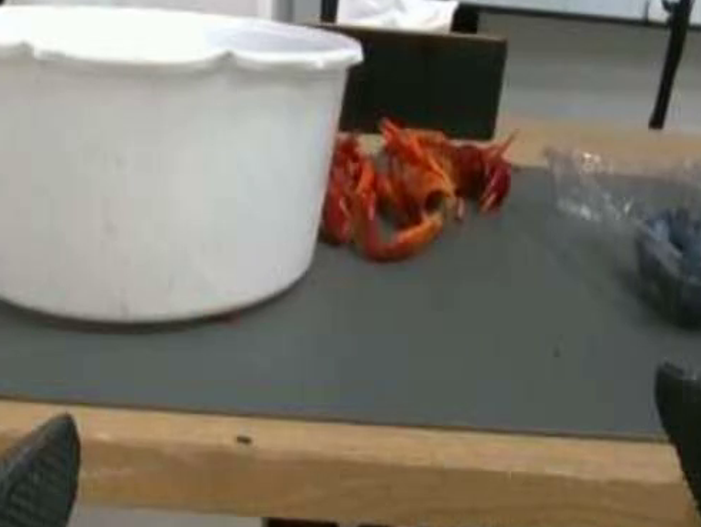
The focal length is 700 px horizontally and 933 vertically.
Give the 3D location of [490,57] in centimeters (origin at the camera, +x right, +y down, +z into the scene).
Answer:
(13.9, -15.3, 73.2)

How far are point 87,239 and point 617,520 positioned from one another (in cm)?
22.5

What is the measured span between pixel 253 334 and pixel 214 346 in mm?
21

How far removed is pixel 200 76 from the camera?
27.4 cm

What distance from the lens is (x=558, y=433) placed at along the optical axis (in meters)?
0.269

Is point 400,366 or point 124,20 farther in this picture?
point 124,20

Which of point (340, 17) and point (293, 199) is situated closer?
point (293, 199)

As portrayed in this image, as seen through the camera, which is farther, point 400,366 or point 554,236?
point 554,236

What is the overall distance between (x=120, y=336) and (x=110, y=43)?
20.7 centimetres

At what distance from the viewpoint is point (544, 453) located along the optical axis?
0.850 feet

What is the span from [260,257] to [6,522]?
239 mm

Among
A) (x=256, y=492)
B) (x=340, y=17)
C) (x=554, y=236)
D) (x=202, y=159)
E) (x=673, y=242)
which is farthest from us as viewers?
(x=340, y=17)

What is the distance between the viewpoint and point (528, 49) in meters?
2.801

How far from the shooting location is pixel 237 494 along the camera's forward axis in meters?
0.247

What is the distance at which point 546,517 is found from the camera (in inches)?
9.98

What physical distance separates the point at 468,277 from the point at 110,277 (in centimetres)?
19.9

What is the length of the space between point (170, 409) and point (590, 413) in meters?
0.167

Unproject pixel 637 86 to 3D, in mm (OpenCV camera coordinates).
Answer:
(1115, -509, 2854)

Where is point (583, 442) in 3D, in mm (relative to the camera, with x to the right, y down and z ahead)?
(89, 52, 269)

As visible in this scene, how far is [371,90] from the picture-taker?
723 mm

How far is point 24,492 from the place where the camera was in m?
0.094

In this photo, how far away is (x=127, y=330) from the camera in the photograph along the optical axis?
1.005ft

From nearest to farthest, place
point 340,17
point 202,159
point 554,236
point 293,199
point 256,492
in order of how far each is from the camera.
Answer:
point 256,492
point 202,159
point 293,199
point 554,236
point 340,17
